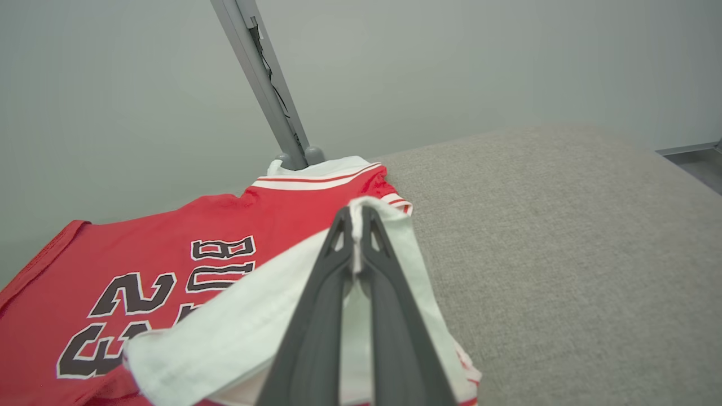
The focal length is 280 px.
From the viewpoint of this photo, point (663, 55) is 50 centimeters away.
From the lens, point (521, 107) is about 57 centimeters away.
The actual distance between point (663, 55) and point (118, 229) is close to 94 centimeters.
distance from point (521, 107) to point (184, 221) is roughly 63 centimeters
